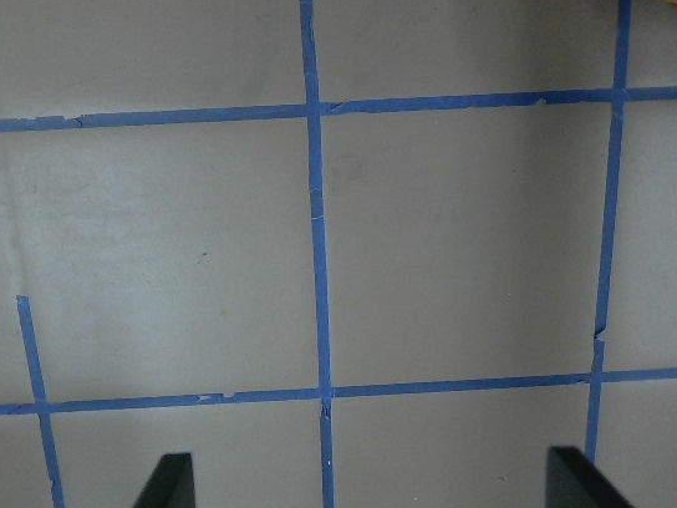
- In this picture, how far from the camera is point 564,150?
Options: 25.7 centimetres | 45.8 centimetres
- 45.8 centimetres
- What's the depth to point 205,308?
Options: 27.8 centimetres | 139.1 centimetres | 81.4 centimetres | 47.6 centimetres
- 47.6 centimetres
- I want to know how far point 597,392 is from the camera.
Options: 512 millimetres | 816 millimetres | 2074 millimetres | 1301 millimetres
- 512 millimetres
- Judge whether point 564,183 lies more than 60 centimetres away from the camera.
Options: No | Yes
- No
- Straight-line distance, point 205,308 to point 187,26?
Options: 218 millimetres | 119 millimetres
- 218 millimetres
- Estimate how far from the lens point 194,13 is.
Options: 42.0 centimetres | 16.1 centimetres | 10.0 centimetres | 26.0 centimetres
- 42.0 centimetres
